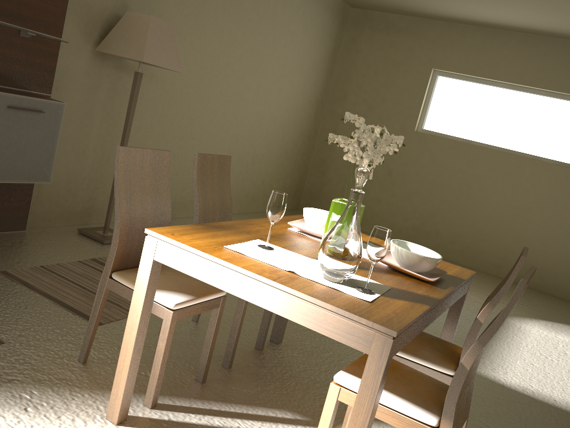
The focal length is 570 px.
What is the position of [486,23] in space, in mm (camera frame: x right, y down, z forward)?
(2484, -2343, 7053)

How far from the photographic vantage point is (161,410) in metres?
2.43

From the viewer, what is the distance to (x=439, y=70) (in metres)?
7.64

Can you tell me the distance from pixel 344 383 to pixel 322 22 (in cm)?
624

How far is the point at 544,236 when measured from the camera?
7053 millimetres

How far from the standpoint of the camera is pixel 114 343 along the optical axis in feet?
9.54

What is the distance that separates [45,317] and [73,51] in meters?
2.17

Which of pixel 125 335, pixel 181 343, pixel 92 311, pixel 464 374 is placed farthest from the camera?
pixel 181 343

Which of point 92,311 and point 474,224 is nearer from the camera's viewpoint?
point 92,311

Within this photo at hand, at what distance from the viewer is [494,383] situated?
3.72 m

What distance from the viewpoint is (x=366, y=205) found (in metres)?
8.08

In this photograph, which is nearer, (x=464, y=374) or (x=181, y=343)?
(x=464, y=374)

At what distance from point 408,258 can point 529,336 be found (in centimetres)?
313

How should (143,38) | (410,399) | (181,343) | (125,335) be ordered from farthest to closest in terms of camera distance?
1. (143,38)
2. (181,343)
3. (125,335)
4. (410,399)

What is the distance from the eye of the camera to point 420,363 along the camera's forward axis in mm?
2477

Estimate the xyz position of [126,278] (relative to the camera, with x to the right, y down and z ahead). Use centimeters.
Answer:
(-69, 28, 249)

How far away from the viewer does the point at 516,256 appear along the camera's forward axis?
7.21 metres

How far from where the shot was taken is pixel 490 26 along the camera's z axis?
7.14 metres

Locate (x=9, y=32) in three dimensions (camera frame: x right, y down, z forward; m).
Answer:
(-1.81, -1.19, 3.70)

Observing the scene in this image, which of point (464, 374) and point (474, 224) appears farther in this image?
point (474, 224)

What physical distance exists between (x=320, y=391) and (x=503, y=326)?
8.98 ft

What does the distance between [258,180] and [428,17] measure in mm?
3098

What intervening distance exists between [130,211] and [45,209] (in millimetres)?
2245
